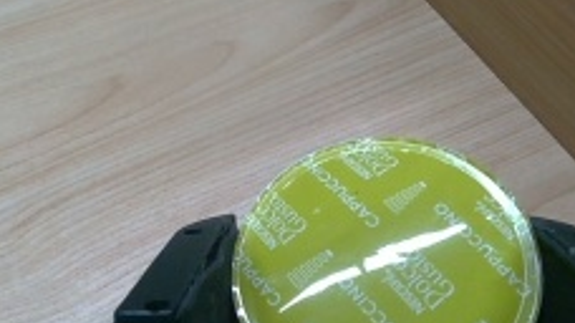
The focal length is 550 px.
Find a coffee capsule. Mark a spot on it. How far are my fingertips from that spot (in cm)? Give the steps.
Where the fingertips would meet: pixel (372, 263), depth ≈ 11.4 cm
Coffee capsule: pixel (389, 273), depth ≈ 8.2 cm
Forward = object depth - fingertip depth = 8.2 - 11.4 = -3.2 cm
Right of the fingertips ≈ 0.0 cm
Down from the fingertips ≈ -0.1 cm
Distance = √(forward² + right² + down²) = √((-3.2)² + 0.0² + (-0.1)²) = 3.2 cm
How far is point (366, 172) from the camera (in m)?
0.090
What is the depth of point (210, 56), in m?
0.199
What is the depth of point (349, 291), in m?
0.081
